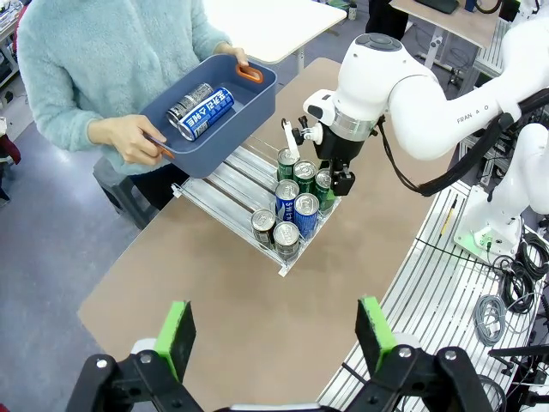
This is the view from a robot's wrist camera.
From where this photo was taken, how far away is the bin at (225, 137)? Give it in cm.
59.3 cm
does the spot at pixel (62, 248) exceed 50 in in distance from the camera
yes
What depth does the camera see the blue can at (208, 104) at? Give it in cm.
62.5 cm
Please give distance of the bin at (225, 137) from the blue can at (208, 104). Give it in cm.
9.9 cm
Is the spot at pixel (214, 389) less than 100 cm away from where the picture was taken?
yes
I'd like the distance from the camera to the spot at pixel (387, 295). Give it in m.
0.793 m
